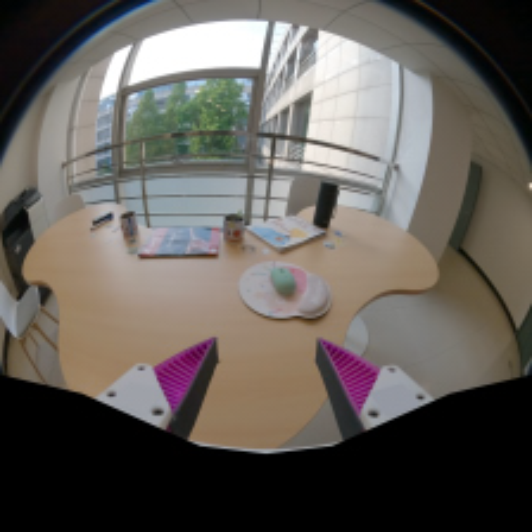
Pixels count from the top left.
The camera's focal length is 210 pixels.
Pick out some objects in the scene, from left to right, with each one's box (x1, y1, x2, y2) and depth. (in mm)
1. drink can: [121, 211, 138, 245]; 665 mm
2. colorful magazine: [138, 226, 221, 259]; 698 mm
3. small potted plant: [223, 211, 245, 242]; 691 mm
4. colorful magazine: [247, 216, 325, 252]; 798 mm
5. green computer mouse: [271, 266, 297, 297]; 536 mm
6. white chair: [285, 178, 321, 216]; 1565 mm
7. black cylindrical bottle: [314, 183, 340, 228]; 838 mm

